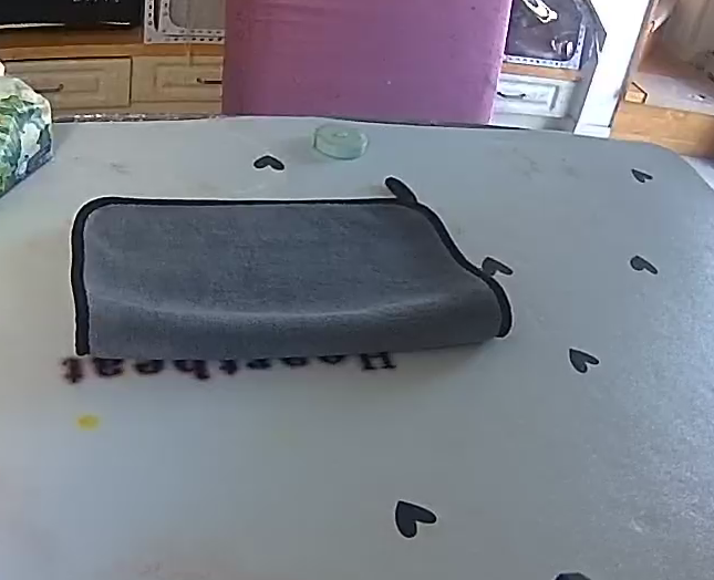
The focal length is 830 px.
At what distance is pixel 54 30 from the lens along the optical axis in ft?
7.000

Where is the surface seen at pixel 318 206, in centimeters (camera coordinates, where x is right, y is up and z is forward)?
(-3.1, 6.9, 68.0)

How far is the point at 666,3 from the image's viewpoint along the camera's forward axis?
2.795 m

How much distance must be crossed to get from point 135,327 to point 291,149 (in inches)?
12.51

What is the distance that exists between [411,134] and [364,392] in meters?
0.387

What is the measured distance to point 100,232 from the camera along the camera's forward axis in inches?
23.31

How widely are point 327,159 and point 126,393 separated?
35.2 centimetres

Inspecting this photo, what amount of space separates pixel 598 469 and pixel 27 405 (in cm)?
36.2

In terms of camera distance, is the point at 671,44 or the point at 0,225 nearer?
the point at 0,225

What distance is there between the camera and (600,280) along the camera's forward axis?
69.0cm

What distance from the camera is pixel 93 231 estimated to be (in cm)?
59.0

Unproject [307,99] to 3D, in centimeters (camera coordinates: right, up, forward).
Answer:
(-12.0, 49.0, 207.7)

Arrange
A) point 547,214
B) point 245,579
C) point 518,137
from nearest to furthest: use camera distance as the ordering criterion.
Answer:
point 245,579, point 547,214, point 518,137

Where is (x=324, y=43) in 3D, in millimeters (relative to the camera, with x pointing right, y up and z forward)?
(-71, 622, 2019)

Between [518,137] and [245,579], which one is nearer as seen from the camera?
[245,579]

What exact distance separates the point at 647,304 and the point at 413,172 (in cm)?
24.8

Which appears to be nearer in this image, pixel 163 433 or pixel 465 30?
pixel 163 433

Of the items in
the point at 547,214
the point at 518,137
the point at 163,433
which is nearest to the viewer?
the point at 163,433

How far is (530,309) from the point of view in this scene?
63.6 cm

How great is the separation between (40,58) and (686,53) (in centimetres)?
246.7

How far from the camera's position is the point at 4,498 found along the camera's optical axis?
40.7cm

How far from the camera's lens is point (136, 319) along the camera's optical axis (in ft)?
1.638

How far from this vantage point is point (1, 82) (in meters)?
0.623
